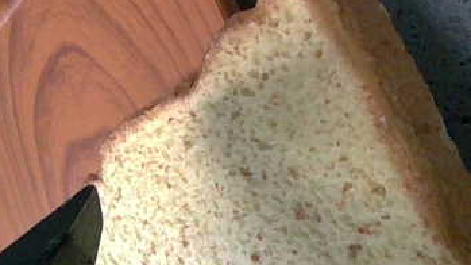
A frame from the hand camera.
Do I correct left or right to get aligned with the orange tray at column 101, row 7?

Left

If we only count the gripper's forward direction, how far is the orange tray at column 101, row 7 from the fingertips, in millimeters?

96 millimeters

